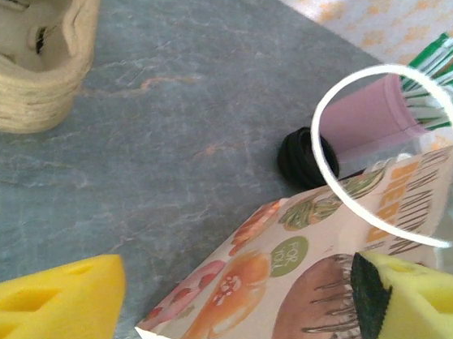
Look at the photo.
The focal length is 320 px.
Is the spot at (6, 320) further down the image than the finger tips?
Yes.
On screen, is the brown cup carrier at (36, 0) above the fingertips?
Yes.
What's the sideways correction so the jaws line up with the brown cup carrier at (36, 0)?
14.4 cm to the left.
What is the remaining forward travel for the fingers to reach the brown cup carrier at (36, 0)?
18.0 cm.
